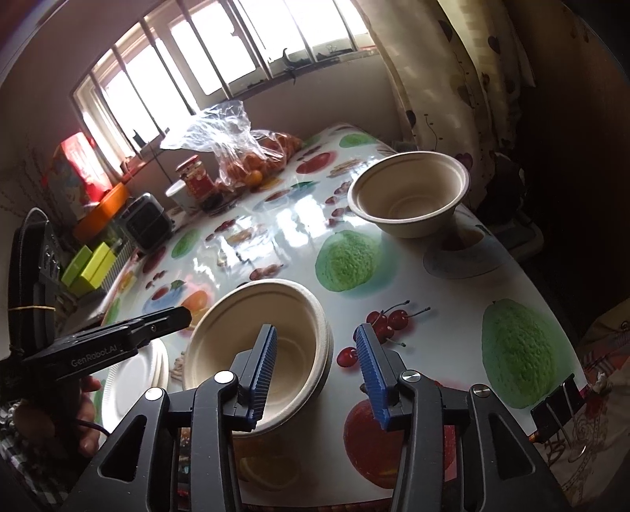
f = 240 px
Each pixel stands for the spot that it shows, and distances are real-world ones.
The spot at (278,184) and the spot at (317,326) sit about 15 in from each other.
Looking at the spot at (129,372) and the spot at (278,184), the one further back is the spot at (278,184).
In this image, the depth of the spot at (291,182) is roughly 18 in.
